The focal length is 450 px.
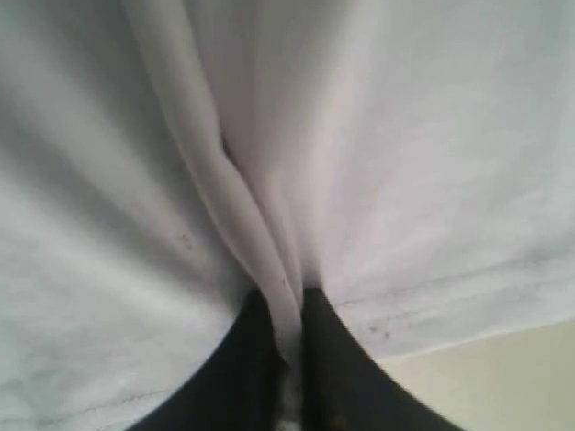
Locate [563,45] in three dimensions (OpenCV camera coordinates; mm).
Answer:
(61, -38, 100)

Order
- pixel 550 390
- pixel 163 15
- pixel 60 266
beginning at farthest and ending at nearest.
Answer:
pixel 550 390
pixel 60 266
pixel 163 15

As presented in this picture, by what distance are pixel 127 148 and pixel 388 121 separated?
0.195 ft

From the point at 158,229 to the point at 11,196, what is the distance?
0.106ft

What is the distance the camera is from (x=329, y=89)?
3.84 inches

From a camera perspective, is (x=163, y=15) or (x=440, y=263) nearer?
(x=163, y=15)

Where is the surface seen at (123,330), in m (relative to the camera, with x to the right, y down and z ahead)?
(-0.042, 0.029, 0.118)

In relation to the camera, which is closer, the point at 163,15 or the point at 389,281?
the point at 163,15

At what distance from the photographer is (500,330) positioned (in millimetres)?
126

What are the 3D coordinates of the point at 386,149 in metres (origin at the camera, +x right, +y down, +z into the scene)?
(0.023, -0.016, 0.107)

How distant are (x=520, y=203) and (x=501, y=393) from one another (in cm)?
5.6

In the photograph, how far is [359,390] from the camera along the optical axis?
0.07m

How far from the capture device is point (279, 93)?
9.7 cm

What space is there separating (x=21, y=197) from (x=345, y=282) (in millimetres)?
79

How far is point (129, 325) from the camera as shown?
0.12m

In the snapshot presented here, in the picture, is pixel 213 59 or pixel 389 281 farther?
pixel 389 281

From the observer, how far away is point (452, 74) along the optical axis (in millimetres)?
101

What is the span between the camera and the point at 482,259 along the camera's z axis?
0.12 meters

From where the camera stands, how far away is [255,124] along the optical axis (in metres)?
0.10

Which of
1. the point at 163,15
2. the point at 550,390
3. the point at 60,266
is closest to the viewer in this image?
the point at 163,15

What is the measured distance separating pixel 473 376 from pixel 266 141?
8.8 cm

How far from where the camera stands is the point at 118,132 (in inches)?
3.90

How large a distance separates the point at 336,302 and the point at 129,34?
0.08 metres
